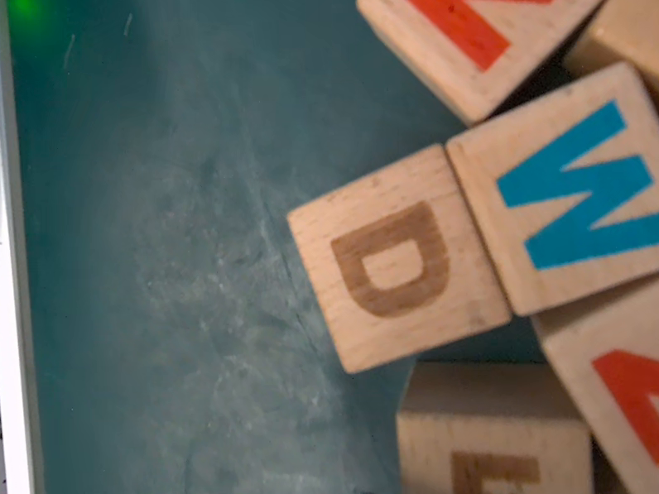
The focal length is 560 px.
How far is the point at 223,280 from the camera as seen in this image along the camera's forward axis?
139 millimetres

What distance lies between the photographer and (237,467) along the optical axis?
142 millimetres

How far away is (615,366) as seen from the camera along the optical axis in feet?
0.308

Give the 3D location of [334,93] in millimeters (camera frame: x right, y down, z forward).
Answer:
(0, -33, 130)

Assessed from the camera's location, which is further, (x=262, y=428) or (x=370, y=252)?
(x=262, y=428)

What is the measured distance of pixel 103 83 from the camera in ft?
0.469

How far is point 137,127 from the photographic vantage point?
0.465 feet

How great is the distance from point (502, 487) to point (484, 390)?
0.017 m

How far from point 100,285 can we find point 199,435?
0.047m

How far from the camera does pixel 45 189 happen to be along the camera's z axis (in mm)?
149

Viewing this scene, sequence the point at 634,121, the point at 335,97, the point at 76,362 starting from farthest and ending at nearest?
the point at 76,362
the point at 335,97
the point at 634,121

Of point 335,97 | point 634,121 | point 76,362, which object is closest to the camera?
point 634,121

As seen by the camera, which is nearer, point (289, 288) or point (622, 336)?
point (622, 336)

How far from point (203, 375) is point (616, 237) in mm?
96

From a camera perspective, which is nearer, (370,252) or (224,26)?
(370,252)

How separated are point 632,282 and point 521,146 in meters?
0.027

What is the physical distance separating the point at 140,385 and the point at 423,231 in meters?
0.091

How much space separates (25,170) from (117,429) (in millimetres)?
74

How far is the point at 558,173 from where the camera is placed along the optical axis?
0.094m

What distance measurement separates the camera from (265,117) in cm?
13.4

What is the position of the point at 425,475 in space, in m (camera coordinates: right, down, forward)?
(0.016, 0.037, 0.101)

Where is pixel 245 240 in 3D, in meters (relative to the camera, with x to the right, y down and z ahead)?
(-0.022, -0.002, 0.137)

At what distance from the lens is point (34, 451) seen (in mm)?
156
